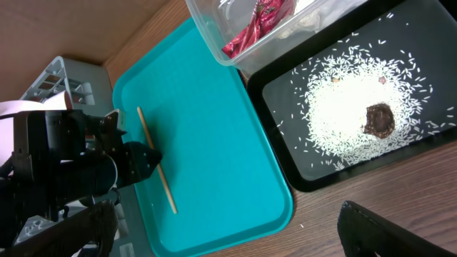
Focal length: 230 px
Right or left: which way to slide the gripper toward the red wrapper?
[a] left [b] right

[b] right

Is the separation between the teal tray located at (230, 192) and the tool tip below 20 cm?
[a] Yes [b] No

[b] No

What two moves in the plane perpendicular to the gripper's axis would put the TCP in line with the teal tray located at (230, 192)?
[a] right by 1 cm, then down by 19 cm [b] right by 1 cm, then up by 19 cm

[a] right by 1 cm, then down by 19 cm

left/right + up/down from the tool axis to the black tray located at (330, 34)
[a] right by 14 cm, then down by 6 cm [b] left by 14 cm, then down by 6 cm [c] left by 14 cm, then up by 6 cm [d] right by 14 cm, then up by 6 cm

[d] right by 14 cm, then up by 6 cm

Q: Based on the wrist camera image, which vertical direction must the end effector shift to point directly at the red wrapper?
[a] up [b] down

[a] up

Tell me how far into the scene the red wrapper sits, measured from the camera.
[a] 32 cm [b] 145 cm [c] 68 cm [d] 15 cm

[a] 32 cm

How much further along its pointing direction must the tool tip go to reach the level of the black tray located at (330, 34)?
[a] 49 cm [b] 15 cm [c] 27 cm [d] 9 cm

[c] 27 cm

